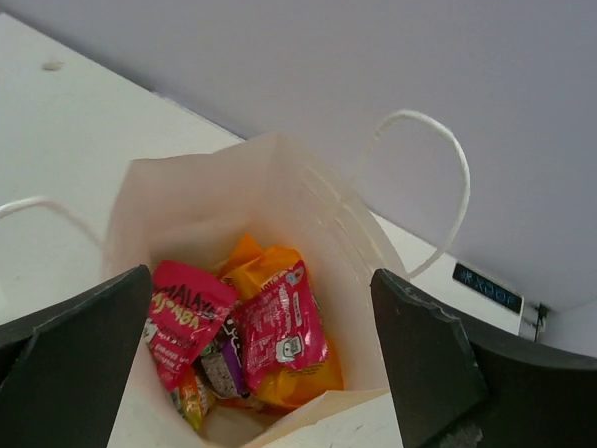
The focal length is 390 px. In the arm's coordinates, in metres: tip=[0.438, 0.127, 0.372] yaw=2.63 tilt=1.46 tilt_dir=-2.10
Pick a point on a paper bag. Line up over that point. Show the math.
Paper bag: pixel (184, 208)
Going straight down, the gripper lands at: (213, 410)
Offset right in the image: about -0.046 m
Offset up in the image: about 0.128 m
Image right, in the arm's axes = (cos(yaw), sin(yaw)) = (cos(2.63), sin(2.63)) = (-0.872, 0.490)
Image up, in the arm's axes = (-sin(yaw), cos(yaw)) = (-0.490, -0.872)
Move = offset right * image right + offset up * image up = -0.046 * (-0.872, 0.490) + 0.128 * (-0.490, -0.872) = (-0.023, -0.134) m
Target = tip + move = (0.438, 0.127) + (-0.023, -0.134) = (0.415, -0.007) m
Length of the move = sqrt((-0.023)^2 + (-0.134)^2) = 0.136 m
Lined up already (within 0.02 m)? 0.136 >= 0.02, so no
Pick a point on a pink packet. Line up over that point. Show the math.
Pink packet: pixel (280, 328)
Going straight down, the gripper lands at: (213, 410)
Offset right in the image: about 0.046 m
Offset up in the image: about 0.047 m
Image right, in the arm's axes = (cos(yaw), sin(yaw)) = (cos(2.63), sin(2.63)) = (-0.872, 0.490)
Image up, in the arm's axes = (-sin(yaw), cos(yaw)) = (-0.490, -0.872)
Move = offset right * image right + offset up * image up = 0.046 * (-0.872, 0.490) + 0.047 * (-0.490, -0.872) = (-0.063, -0.018) m
Target = tip + move = (0.438, 0.127) + (-0.063, -0.018) = (0.375, 0.109) m
Length of the move = sqrt((-0.063)^2 + (-0.018)^2) = 0.066 m
Lined up already (within 0.02 m)? 0.066 >= 0.02, so no
